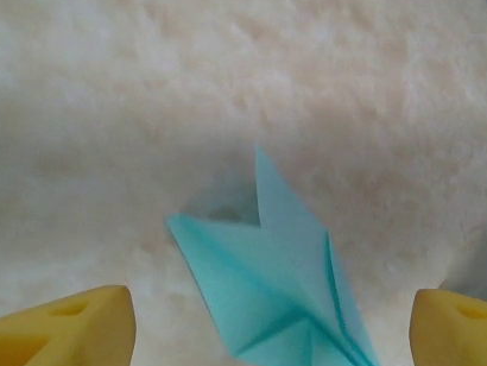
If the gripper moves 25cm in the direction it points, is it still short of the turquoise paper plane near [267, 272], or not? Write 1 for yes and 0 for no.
0
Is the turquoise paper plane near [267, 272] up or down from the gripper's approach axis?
down
